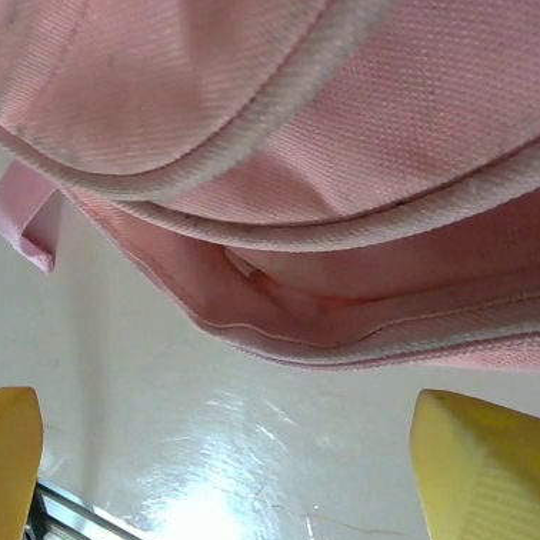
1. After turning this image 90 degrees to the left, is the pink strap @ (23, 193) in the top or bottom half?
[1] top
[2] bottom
[2]
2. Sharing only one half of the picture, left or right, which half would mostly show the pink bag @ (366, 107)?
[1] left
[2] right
[2]
